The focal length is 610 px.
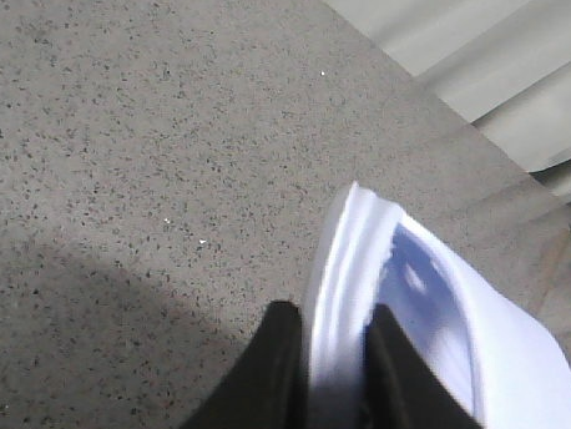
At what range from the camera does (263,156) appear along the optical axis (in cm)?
42.3

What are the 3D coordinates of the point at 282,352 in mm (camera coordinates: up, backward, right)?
(-20, -93, 0)

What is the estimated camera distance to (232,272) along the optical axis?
35.7 cm

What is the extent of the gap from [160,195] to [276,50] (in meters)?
0.202

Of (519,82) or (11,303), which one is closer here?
(11,303)

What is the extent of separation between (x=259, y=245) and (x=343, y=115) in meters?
0.193

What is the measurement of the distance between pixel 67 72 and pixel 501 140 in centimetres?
64.8

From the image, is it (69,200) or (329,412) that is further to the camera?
(69,200)

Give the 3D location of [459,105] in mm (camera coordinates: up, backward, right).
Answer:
(135, -744, 216)

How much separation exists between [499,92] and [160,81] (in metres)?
0.495

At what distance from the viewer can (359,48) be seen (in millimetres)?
614

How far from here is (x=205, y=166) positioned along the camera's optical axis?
37.6 centimetres

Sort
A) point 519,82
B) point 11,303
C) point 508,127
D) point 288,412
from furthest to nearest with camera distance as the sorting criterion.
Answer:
1. point 508,127
2. point 519,82
3. point 11,303
4. point 288,412

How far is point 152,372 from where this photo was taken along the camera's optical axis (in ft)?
0.971

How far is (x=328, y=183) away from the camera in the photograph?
47.2 cm

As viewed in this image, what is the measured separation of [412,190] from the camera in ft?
1.894

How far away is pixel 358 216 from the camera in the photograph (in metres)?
0.113

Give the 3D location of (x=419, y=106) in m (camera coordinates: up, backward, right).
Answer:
(0.120, -0.673, 0.150)

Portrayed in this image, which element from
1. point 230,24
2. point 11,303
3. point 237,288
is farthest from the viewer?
point 230,24

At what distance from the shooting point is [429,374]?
88 millimetres

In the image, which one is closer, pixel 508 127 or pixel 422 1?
pixel 422 1

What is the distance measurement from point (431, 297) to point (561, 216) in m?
0.879
